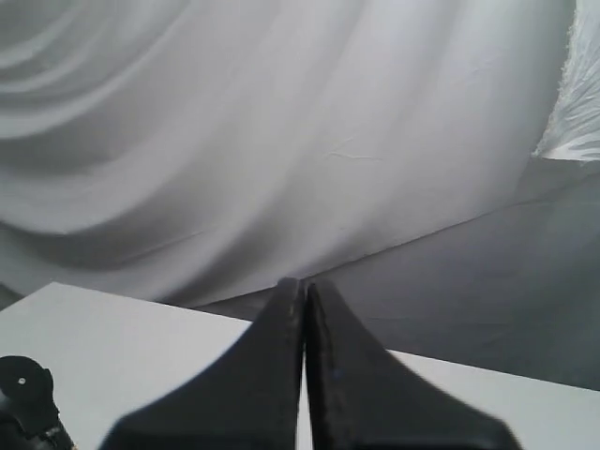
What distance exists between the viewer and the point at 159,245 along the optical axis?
1.19 metres

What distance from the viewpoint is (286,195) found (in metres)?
0.96

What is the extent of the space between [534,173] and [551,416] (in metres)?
0.38

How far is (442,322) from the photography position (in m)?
0.94

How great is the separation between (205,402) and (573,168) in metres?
0.80

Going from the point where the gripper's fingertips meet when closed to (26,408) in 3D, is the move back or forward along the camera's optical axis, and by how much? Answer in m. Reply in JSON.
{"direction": "forward", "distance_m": 0.257}

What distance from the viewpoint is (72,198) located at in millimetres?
1239

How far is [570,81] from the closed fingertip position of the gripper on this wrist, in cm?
65.1

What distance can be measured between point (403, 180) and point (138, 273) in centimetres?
79.8

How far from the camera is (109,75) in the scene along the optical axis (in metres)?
1.01

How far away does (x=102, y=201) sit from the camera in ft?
3.91

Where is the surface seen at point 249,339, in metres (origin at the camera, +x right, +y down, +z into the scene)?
(-0.009, 0.024, 0.084)

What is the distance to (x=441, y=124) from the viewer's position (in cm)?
77.5

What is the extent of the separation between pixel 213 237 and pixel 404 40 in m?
0.61

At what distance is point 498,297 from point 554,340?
12.2cm

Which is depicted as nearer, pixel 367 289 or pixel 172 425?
pixel 172 425

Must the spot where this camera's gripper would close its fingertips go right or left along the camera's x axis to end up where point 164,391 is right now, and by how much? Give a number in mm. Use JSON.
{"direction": "left", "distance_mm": 197}

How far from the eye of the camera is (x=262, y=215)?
1.00m

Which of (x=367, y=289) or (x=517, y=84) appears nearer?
(x=517, y=84)

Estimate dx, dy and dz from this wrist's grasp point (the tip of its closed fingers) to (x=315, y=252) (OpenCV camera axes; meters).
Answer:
(0.033, 0.064, 0.872)

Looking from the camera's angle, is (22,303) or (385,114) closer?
(385,114)

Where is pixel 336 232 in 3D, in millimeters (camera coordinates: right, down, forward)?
(76, 53, 947)

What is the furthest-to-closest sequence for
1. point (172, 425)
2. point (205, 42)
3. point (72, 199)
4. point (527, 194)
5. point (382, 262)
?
point (72, 199)
point (382, 262)
point (205, 42)
point (527, 194)
point (172, 425)

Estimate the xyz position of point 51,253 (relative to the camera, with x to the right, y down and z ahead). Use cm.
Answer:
(-73.3, 13.7, 137.7)

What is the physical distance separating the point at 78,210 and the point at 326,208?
2.362ft

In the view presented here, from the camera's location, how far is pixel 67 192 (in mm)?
1238

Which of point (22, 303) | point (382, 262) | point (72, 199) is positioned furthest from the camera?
point (72, 199)
